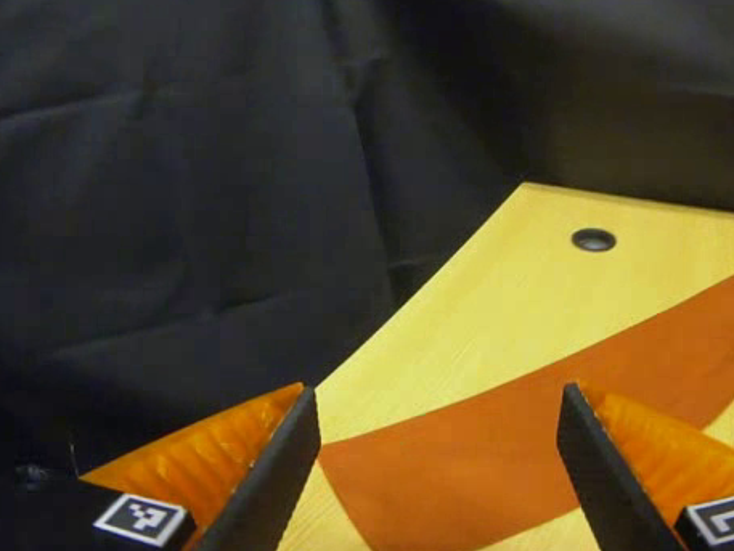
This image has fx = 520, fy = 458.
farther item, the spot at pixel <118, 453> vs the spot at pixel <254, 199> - The spot at pixel <118, 453>
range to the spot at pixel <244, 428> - 12.6 centimetres
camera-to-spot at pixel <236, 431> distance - 12.5 centimetres
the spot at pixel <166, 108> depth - 57.8 centimetres
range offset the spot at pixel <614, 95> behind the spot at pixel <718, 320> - 14.4 centimetres
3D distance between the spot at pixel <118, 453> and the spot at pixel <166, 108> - 67.4 centimetres
